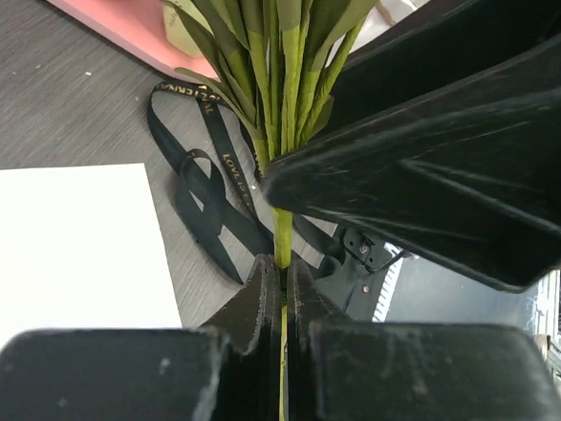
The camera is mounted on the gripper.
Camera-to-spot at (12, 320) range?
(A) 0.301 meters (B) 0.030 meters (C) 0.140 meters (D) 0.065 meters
A
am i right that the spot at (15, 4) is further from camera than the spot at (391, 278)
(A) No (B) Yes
A
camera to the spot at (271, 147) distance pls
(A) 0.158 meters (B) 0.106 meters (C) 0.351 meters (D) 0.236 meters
B
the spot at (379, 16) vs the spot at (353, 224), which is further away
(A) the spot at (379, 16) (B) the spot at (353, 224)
A
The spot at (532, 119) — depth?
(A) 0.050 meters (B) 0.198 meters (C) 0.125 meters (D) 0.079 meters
D
